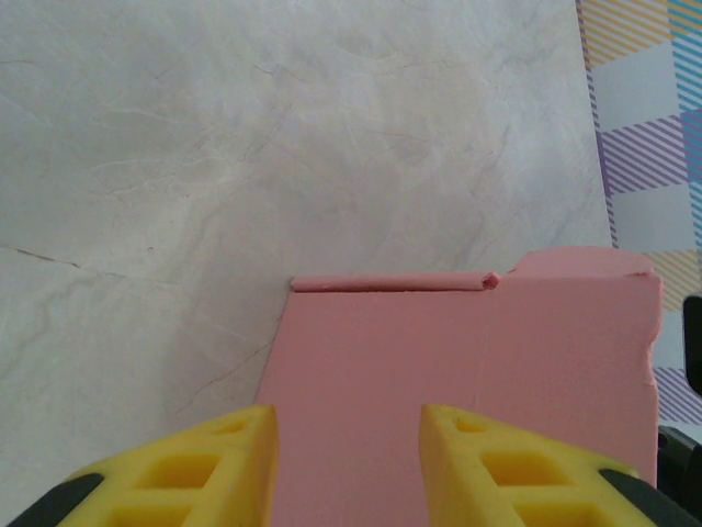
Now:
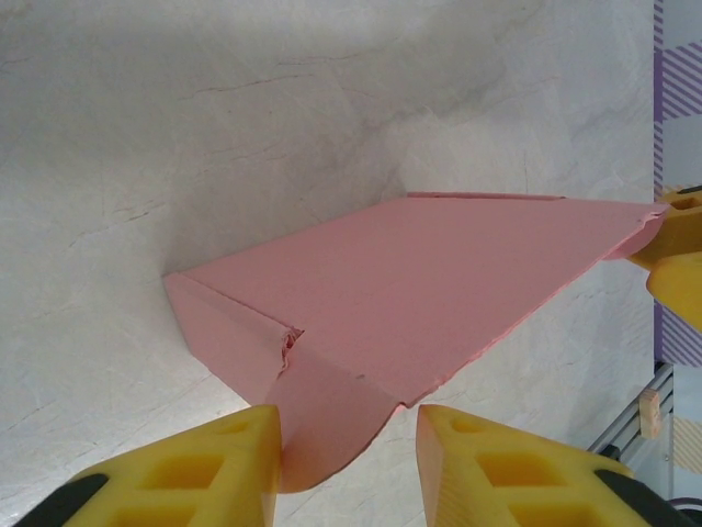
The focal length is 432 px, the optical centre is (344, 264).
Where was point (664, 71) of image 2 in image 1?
[604, 151]
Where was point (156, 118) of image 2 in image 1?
hidden
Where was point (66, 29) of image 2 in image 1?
[38, 395]
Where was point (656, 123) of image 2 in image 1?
[607, 199]
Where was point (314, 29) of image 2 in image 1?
[305, 264]
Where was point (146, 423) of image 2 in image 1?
out of view
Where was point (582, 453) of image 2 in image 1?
on the gripper
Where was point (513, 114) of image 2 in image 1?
[495, 257]
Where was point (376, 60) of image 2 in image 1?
[369, 268]
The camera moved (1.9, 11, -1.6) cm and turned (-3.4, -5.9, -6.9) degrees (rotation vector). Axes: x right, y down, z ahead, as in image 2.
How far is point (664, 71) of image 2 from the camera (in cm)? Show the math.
In image 1: (604, 151)
Lens distortion: small
Without the rotation = (604, 151) rotated by (3.4, 5.9, 6.9) degrees = (689, 152)
Shift in y = 152 - 71 = 81 px
Pixels from centre = 152 - 264 = -112 px
Depth = (focal length * move down - pixels from centre * move ahead) / shift = (432 * 11 - (-112) * (-1.6)) / 81 = (4752 - 179.2) / 81 = 4572.8 / 81 = 56.5 cm
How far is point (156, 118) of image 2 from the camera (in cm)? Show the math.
In image 1: hidden, so can't triangulate
Depth by eye ≈ 18.1 cm
